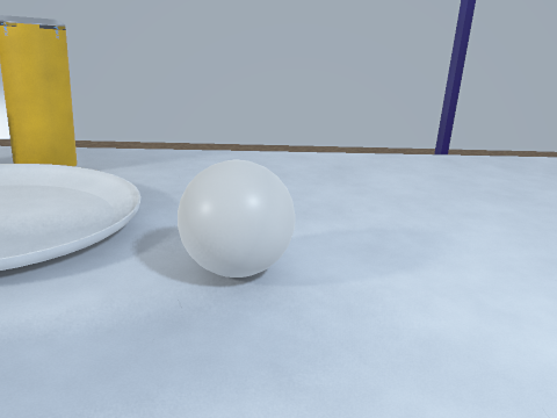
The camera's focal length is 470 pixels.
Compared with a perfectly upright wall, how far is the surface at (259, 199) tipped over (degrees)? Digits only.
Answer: 39
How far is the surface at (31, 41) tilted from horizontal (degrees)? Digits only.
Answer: 90
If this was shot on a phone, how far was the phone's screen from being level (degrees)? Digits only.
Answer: 70
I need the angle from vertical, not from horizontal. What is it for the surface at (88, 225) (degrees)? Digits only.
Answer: 90
